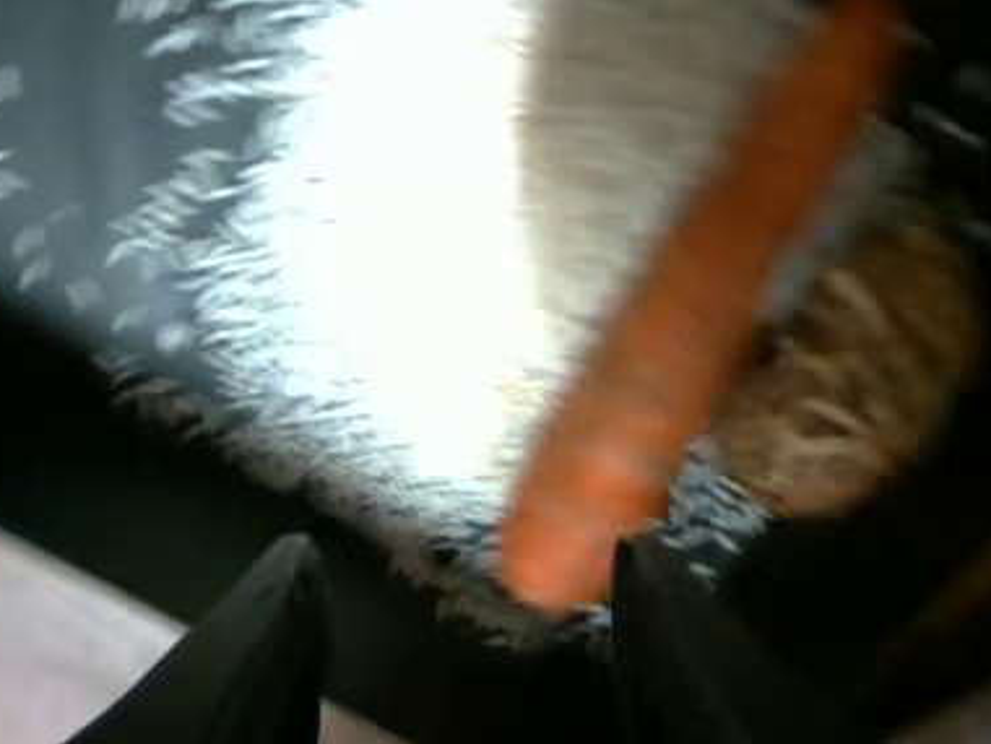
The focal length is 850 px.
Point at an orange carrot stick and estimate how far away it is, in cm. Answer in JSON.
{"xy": [695, 279], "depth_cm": 16.8}
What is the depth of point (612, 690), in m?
0.20
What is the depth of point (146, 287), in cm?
17.7
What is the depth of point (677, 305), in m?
0.17
